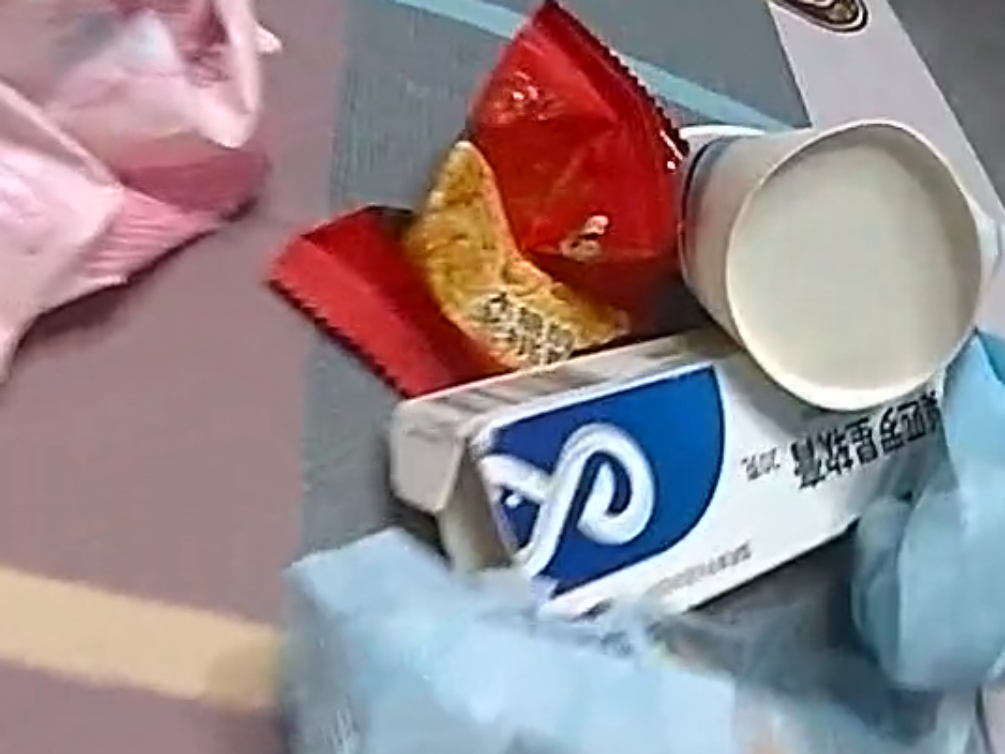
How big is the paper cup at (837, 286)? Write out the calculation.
Actual size ≈ 5.3 cm
Endpoints: (829, 128), (844, 413)
Size in pixels = √((844 − 829)² + (413 − 128)²) = 285 px
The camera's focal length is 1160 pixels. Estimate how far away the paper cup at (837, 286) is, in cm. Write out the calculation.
Distance = focal length × actual size ÷ size in pixels = 1160 × 5.3 ÷ 285 = 21.6 cm
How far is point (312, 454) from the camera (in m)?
0.203
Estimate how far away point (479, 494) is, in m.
0.186
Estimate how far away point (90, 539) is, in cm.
17.6
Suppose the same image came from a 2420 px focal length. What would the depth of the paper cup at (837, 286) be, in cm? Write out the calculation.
Distance = focal length × actual size ÷ size in pixels = 2420 × 5.3 ÷ 285 = 45.0 cm
